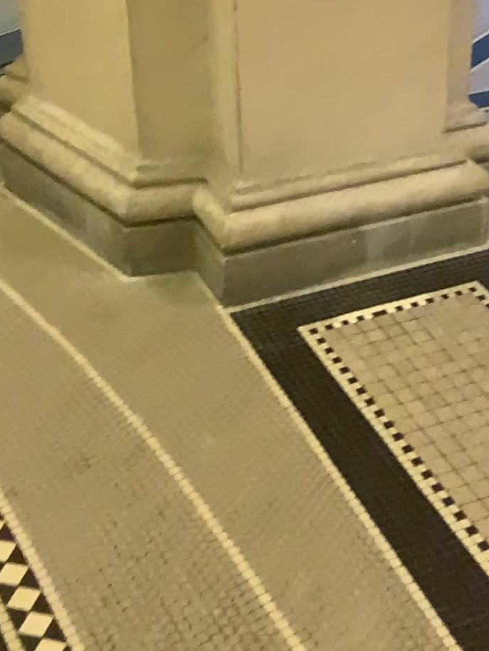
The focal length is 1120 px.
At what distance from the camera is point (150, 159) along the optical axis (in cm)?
269

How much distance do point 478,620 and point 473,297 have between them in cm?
97

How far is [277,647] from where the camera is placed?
180 cm

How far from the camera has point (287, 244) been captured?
264 cm

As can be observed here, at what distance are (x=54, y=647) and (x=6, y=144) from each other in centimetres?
169

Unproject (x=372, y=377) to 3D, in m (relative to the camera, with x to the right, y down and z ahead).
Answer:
(0.27, 0.11, 2.38)

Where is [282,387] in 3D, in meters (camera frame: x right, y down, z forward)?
(0.08, 0.13, 2.36)

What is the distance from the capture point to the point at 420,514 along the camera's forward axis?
2.02 m

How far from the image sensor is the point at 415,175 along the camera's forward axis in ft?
8.84

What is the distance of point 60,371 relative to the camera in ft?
7.97

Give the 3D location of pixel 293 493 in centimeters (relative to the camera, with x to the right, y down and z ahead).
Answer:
(9, 31, 209)

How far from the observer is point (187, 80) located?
2.61 m

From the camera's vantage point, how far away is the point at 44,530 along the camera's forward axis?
2.04 metres

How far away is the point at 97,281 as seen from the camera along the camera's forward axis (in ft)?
8.97
